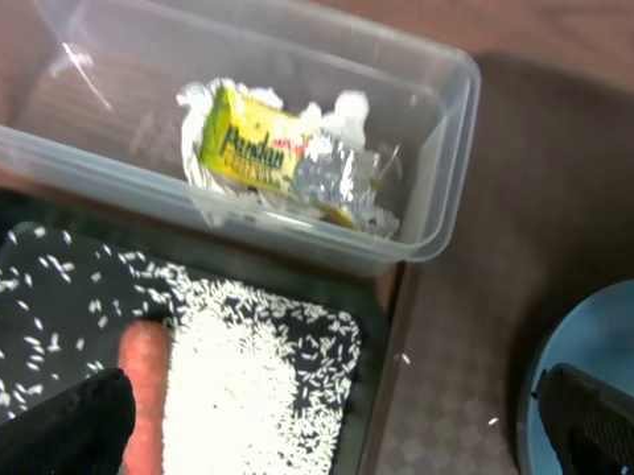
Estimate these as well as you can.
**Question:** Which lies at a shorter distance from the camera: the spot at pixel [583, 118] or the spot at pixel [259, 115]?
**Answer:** the spot at pixel [259, 115]

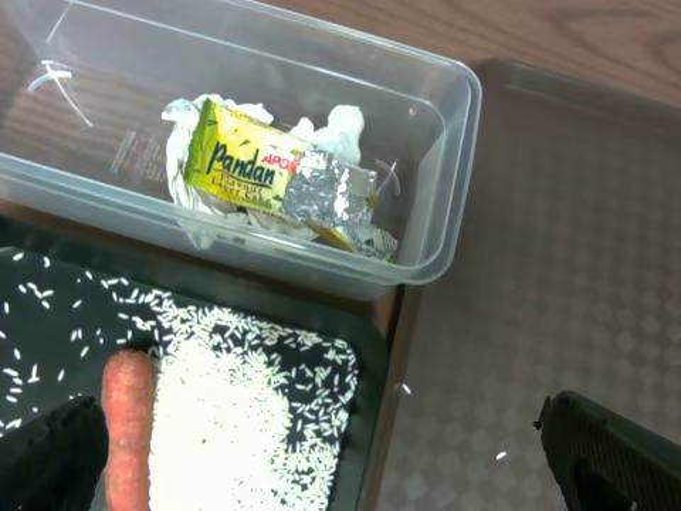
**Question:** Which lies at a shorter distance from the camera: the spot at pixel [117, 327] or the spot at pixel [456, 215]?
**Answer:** the spot at pixel [456, 215]

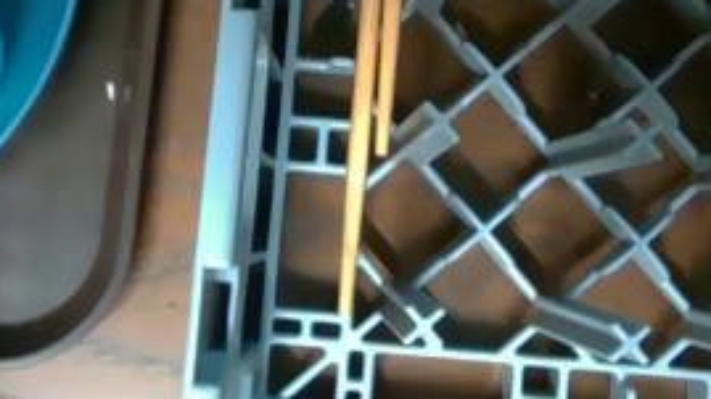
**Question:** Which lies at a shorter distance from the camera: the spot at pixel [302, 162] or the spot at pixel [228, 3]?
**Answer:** the spot at pixel [228, 3]

